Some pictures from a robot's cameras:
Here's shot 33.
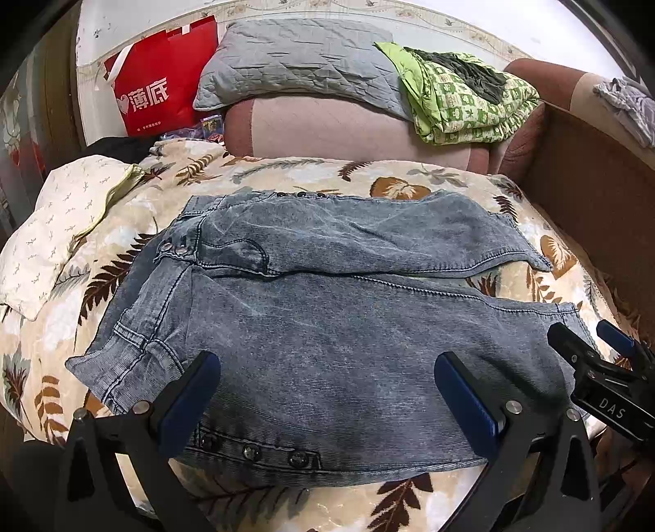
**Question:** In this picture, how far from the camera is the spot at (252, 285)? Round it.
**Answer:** Approx. 25 cm.

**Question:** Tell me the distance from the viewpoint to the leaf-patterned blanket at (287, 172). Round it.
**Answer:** Approx. 48 cm.

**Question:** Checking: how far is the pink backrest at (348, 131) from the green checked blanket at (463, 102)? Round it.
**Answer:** Approx. 31 cm.

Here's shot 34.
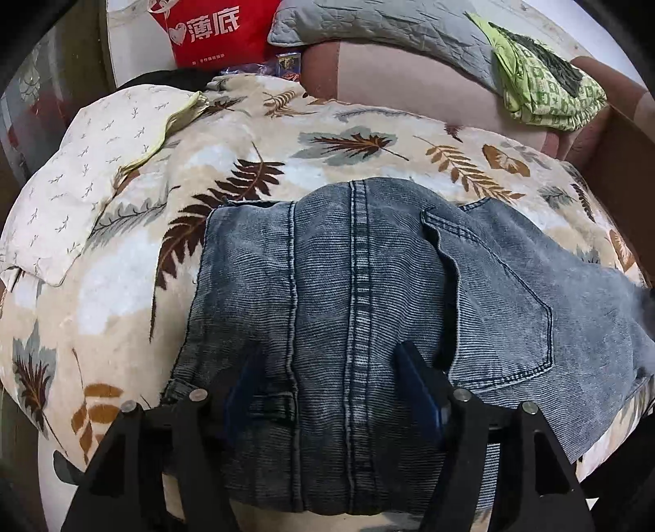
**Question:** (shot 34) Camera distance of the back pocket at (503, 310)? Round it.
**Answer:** Approx. 13 cm.

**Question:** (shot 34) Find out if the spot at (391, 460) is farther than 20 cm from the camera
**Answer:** No.

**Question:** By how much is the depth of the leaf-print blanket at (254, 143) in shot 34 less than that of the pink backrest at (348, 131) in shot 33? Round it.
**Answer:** 30 cm.

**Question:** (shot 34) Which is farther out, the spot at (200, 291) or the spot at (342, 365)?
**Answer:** The spot at (200, 291).

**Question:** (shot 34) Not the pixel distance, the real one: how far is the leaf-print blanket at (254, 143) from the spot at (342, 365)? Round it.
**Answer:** Approx. 28 cm.

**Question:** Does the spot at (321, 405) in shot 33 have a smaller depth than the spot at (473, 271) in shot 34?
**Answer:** No.

